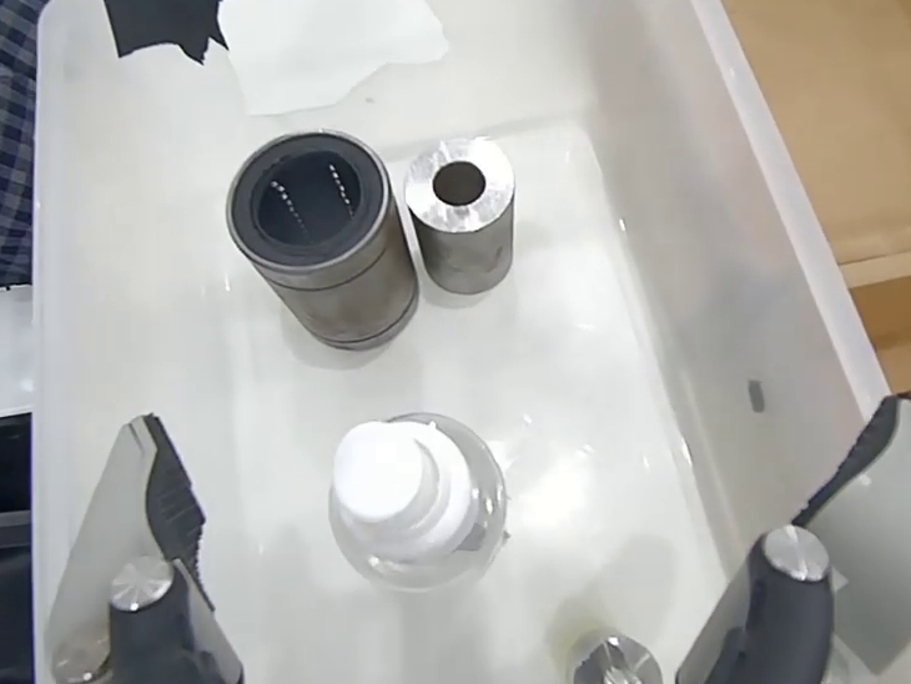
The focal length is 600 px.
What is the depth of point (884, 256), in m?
0.173
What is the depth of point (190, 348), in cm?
24.1
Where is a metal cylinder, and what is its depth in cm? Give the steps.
Location: (312, 212)
Opposite edges: (263, 146), (404, 324)
Apparent size = sqrt((404 - 263)^2 + (324 - 146)^2) = 227 px
Real size: about 7.8 cm
Depth = focal length * real size / apparent size = 600 * 7.8 / 227 = 20.6 cm
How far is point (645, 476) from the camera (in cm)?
22.5
